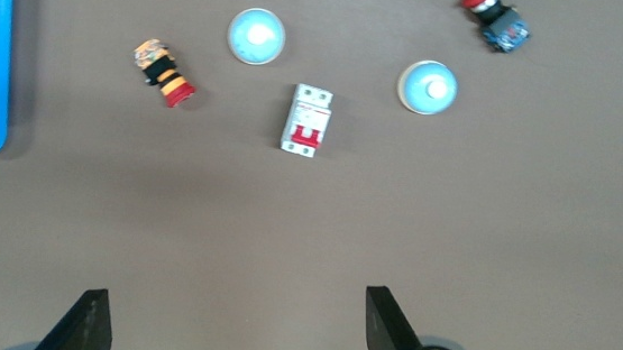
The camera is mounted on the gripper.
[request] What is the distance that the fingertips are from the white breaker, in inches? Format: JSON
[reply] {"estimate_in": 13}
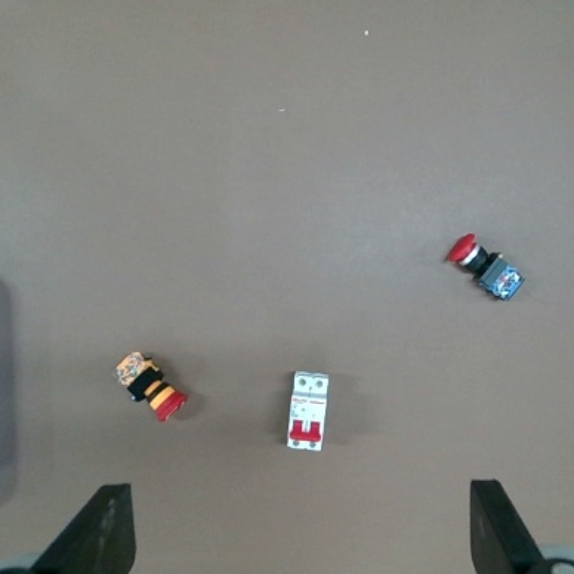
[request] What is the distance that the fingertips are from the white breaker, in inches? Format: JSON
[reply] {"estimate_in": 17}
